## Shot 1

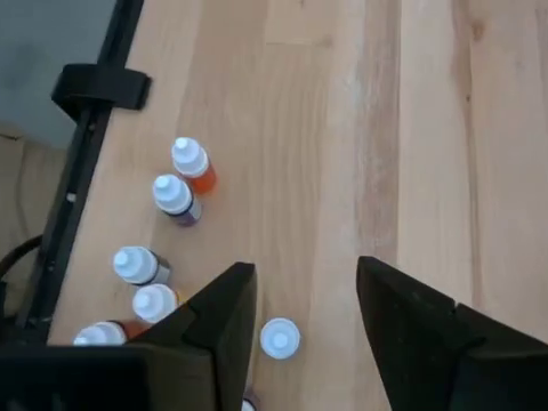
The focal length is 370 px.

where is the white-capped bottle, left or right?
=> left
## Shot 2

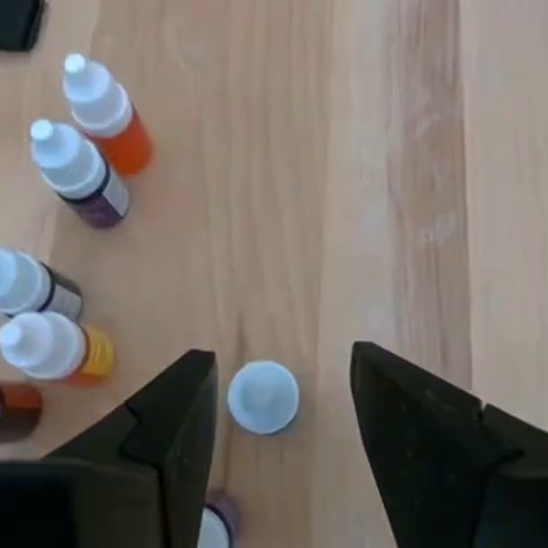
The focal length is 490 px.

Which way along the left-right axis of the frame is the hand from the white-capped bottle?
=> right
